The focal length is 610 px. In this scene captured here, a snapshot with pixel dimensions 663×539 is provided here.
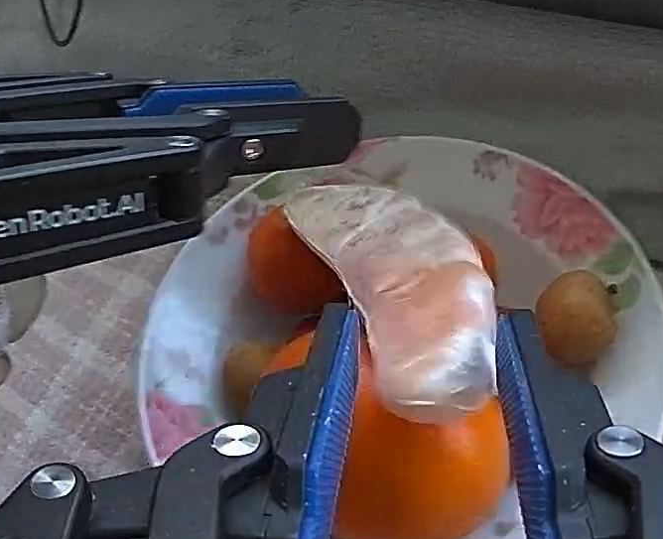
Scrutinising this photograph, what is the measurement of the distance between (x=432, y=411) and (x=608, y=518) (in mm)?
52

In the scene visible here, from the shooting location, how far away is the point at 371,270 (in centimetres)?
13.4

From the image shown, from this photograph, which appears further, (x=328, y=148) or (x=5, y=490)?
(x=5, y=490)

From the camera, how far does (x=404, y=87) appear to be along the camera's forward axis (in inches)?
9.64

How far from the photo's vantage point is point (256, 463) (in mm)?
81

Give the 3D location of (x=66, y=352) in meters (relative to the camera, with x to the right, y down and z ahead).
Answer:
(-0.121, 0.041, 0.260)

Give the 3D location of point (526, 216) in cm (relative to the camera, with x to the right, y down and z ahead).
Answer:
(7.4, -1.9, 22.3)

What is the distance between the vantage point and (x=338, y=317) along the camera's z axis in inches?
4.64

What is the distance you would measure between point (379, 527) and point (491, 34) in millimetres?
181

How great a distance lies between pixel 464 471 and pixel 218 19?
22.6cm

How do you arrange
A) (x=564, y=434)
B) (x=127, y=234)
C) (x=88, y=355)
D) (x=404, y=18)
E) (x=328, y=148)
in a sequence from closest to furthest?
(x=564, y=434), (x=127, y=234), (x=328, y=148), (x=404, y=18), (x=88, y=355)

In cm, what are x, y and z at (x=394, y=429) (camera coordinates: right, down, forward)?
(1.4, 3.9, 14.5)

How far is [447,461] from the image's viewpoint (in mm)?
144

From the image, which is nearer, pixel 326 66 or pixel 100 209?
pixel 100 209

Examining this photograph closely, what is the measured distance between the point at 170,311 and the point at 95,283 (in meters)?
0.08

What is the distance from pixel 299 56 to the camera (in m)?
0.26

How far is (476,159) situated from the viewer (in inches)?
9.21

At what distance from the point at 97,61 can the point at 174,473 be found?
0.29 meters

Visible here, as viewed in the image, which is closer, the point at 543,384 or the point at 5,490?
the point at 543,384

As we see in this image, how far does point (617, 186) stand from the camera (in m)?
0.21

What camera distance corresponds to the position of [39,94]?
0.16m

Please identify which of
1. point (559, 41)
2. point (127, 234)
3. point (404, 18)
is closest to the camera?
point (127, 234)

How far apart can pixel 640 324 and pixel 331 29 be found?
0.17 metres
